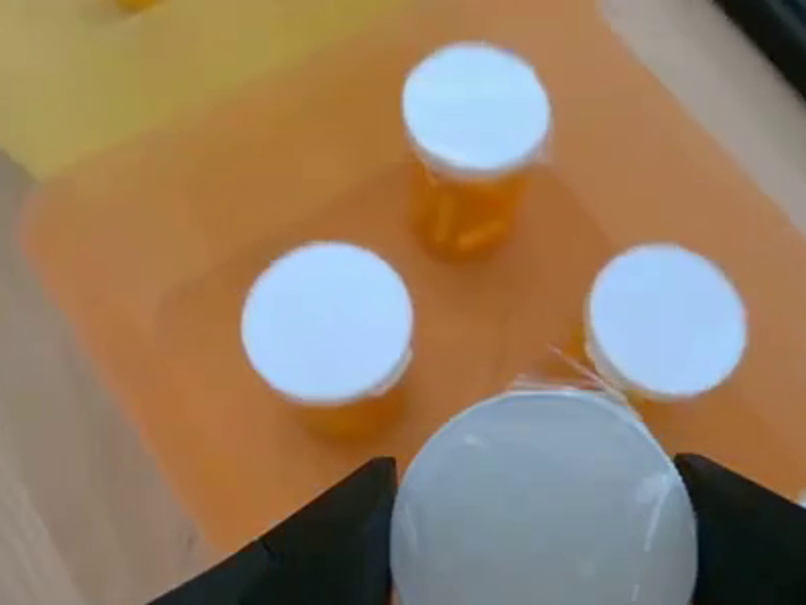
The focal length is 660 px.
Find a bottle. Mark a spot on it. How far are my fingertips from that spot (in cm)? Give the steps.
Where the fingertips would meet: at (531, 481), depth ≈ 10.9 cm
Bottle: at (541, 547), depth ≈ 9.1 cm
Forward = object depth - fingertip depth = 9.1 - 10.9 = -1.8 cm
Right of the fingertips ≈ 0.0 cm
Down from the fingertips ≈ 0.6 cm
Straight-line distance = √(forward² + right² + down²) = √((-1.8)² + 0.0² + 0.6²) = 1.9 cm
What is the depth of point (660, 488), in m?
0.092
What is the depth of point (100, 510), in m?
0.216
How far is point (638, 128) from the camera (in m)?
0.280
